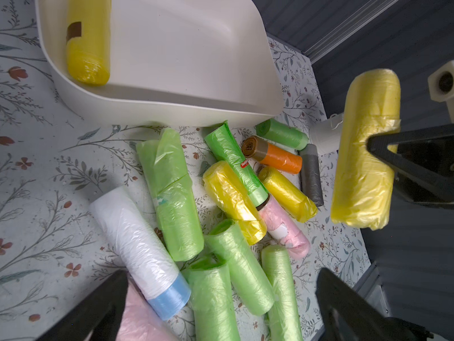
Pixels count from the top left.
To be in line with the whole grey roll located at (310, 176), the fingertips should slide 0.218 m to the right.
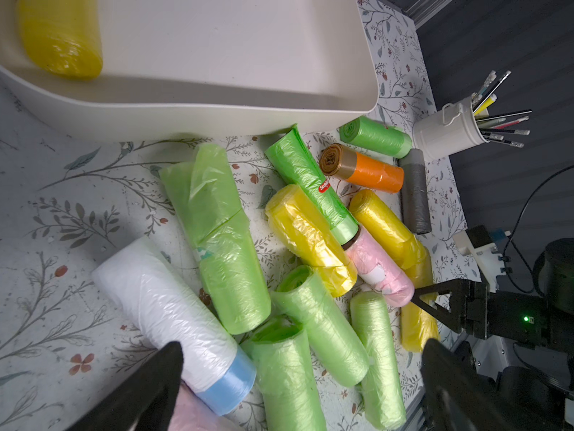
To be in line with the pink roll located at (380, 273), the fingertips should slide 0.108 m to the right.
